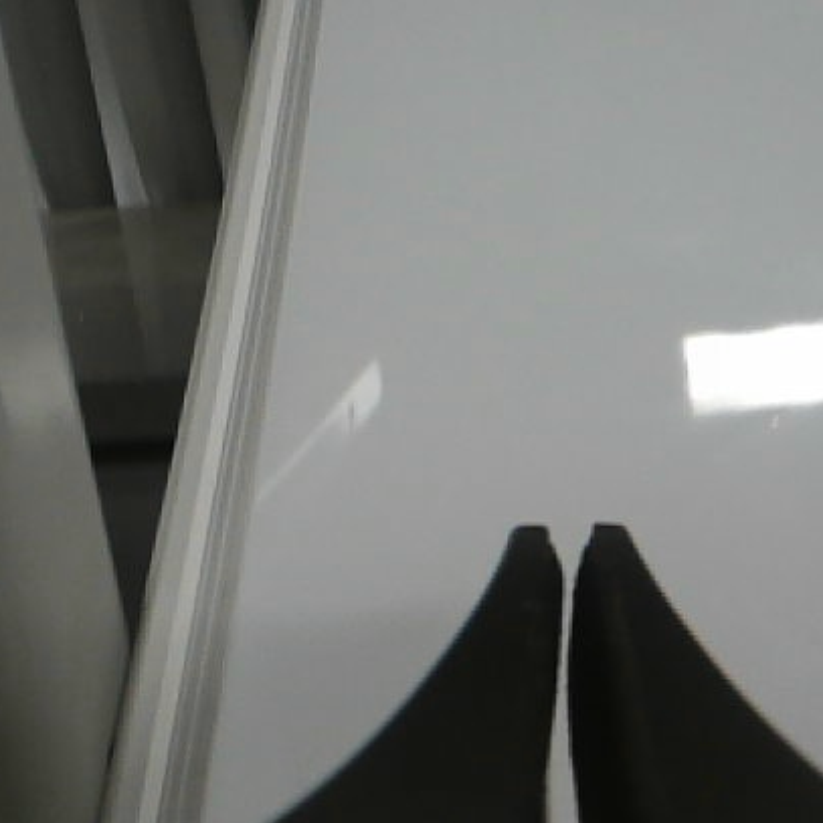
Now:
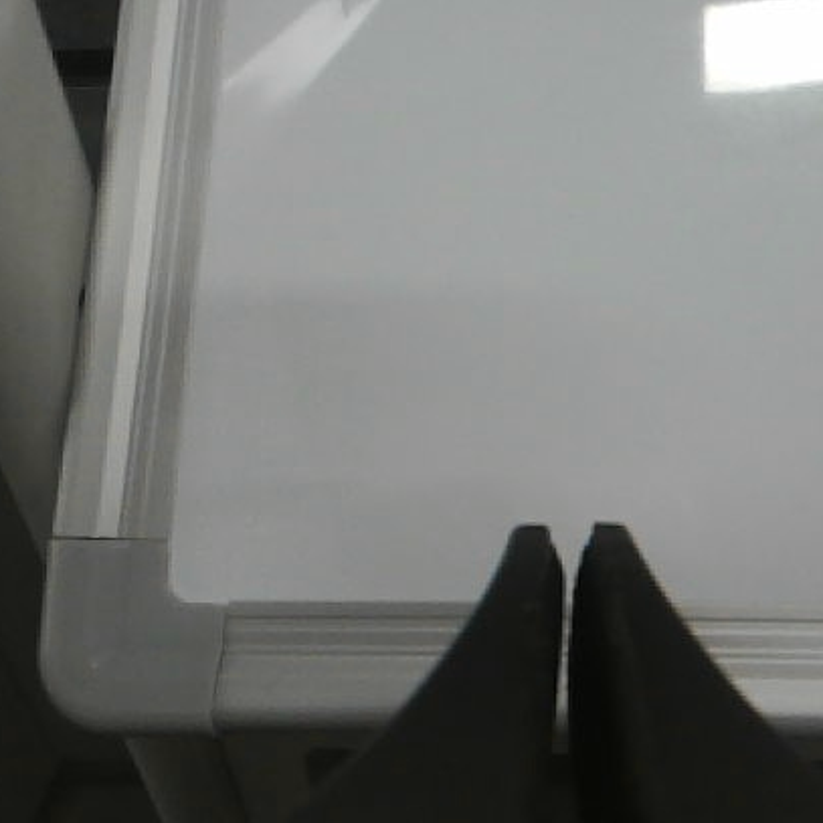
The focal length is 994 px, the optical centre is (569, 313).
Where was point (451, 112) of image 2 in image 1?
[444, 561]
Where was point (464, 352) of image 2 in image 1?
hidden
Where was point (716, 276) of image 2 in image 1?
hidden
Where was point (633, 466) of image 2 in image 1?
out of view
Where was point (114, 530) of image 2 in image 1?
out of view
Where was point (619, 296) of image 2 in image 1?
hidden
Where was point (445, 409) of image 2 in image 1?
out of view
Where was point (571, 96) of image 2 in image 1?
hidden
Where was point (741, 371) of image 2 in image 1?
hidden
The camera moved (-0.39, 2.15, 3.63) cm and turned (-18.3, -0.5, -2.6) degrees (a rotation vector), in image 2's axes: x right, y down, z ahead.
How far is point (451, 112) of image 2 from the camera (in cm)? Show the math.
In image 1: (444, 561)
Lens distortion: small
Without the rotation = (444, 561) rotated by (18.3, 0.5, 2.6) degrees = (452, 233)
Shift in y = 233 - 112 = 121 px
Pixels from centre = 233 - 313 = -80 px
Depth = (focal length * move down - pixels from centre * move ahead) / shift = (994 * 2.15 - (-80) * 3.63) / 121 = (2137.1 - (-290.4)) / 121 = 2427.5 / 121 = 20.1 cm
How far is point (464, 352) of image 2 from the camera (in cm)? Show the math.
In image 1: hidden, so can't triangulate
Estimated depth ≈ 19.0 cm
